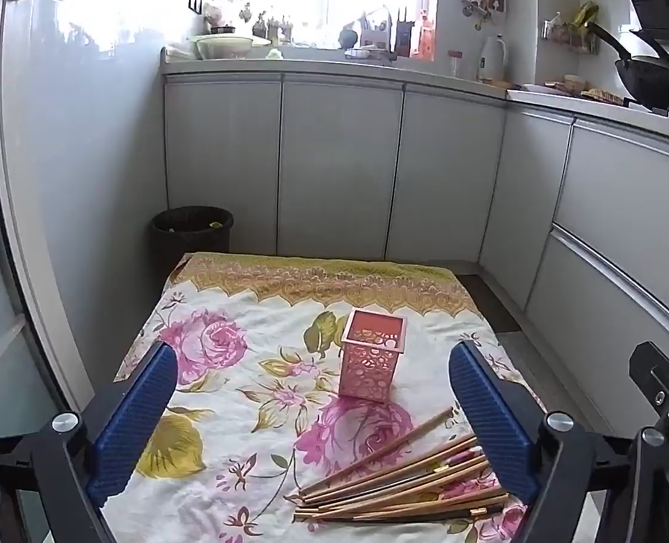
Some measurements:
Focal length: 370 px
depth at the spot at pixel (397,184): 127.2 centimeters
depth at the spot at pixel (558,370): 94.5 centimeters
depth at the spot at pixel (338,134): 117.2 centimeters
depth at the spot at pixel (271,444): 41.0 centimeters
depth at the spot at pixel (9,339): 31.3 centimeters
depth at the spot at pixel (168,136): 111.1 centimeters
